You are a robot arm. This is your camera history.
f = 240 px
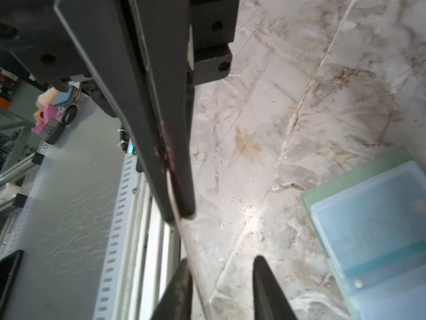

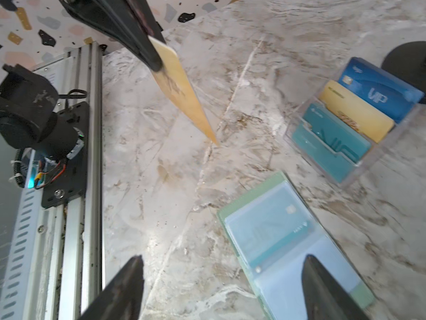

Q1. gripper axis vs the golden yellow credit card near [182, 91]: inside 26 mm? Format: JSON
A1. {"result": false}

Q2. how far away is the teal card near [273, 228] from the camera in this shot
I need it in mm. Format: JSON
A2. {"result_mm": 287}

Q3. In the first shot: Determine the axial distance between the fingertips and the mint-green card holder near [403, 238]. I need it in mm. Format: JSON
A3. {"result_mm": 67}

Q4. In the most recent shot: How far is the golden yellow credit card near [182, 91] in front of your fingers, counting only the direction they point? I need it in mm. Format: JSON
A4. {"result_mm": 67}

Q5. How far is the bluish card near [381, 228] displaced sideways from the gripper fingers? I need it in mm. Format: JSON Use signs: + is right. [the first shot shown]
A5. {"right_mm": 131}

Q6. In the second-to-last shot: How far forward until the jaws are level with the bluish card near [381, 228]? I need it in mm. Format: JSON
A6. {"result_mm": 77}

